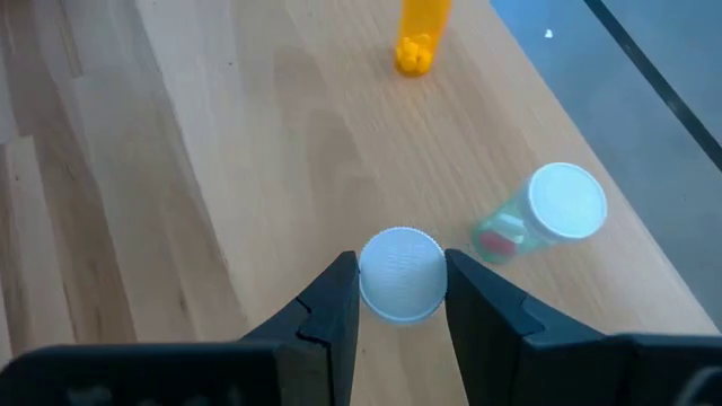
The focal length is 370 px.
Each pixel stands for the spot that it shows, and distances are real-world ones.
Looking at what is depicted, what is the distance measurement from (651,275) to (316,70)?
200 mm

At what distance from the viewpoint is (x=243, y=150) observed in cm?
18.3

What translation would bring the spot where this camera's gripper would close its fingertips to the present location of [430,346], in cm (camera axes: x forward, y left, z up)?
(5.1, -1.7, -4.5)

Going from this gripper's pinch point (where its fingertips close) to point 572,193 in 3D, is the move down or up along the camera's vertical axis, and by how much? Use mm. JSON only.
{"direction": "up", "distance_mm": 21}

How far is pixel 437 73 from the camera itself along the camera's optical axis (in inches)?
7.97

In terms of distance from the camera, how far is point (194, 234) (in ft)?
1.040

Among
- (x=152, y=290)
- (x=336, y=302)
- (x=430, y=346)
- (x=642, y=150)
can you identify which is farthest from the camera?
(x=642, y=150)

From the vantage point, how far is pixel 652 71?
137.7 cm

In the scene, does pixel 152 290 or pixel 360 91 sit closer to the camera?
pixel 360 91

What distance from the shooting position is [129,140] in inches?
13.39

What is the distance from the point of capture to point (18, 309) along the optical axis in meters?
0.290

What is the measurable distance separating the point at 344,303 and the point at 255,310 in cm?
10.0

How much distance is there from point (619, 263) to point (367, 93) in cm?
15.4

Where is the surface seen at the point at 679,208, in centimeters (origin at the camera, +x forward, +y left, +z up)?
(121.6, -105.0, -1.9)

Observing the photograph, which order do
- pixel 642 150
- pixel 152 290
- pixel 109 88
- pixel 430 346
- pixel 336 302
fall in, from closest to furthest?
pixel 336 302 < pixel 430 346 < pixel 152 290 < pixel 109 88 < pixel 642 150

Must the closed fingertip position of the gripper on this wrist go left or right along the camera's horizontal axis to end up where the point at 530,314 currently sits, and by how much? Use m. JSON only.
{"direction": "right", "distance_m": 0.020}

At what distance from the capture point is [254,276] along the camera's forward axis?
0.164 meters

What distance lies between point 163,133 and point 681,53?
72.49 inches

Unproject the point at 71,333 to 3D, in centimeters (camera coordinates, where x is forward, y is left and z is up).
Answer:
(28.7, 23.6, -10.4)

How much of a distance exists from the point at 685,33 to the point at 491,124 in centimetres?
183.2

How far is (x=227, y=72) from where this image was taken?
0.197 metres

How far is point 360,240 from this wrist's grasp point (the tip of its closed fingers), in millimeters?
65

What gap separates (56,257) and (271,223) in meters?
0.256

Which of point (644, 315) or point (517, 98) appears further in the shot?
point (517, 98)

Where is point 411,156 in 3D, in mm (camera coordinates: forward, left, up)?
(187, -22, 24)

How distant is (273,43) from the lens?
0.204 m

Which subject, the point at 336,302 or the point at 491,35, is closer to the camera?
the point at 336,302
